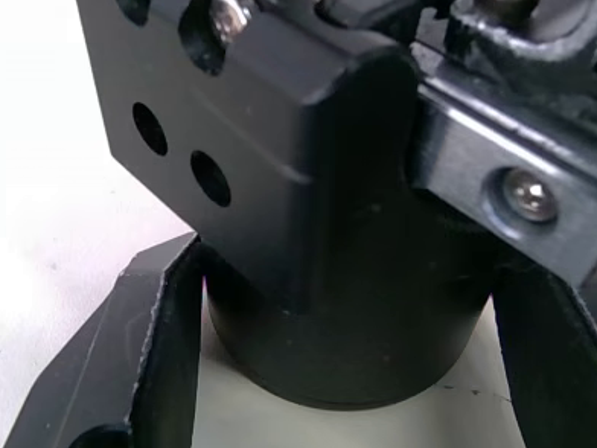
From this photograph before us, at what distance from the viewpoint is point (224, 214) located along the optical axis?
0.062 m

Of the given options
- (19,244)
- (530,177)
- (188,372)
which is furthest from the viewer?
(19,244)

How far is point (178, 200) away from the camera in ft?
0.224

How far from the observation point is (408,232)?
67 mm

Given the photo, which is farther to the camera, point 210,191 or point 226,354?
point 226,354

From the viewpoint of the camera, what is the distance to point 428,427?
3.70 inches

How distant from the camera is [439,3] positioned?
0.060 meters

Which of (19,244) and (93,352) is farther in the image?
(19,244)

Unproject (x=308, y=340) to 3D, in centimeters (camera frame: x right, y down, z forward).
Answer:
(0.1, 1.5, 7.8)

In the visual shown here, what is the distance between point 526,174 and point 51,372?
0.170 ft

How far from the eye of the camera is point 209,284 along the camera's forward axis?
3.42 inches

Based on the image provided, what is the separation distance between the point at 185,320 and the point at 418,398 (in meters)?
0.041

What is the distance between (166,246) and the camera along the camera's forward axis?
81mm

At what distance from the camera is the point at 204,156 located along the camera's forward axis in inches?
2.45

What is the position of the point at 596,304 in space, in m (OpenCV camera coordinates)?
(0.034, 0.009, 0.068)

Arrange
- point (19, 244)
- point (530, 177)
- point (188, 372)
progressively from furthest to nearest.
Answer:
point (19, 244)
point (188, 372)
point (530, 177)

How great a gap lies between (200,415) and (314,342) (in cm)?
2.7

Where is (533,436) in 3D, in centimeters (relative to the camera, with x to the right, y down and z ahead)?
(2.9, 2.6, 7.6)

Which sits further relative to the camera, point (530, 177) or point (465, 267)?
point (465, 267)

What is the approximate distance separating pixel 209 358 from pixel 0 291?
0.129ft

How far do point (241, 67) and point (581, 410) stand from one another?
52 mm

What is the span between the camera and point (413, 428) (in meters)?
0.094

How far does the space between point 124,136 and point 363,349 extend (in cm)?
4.0
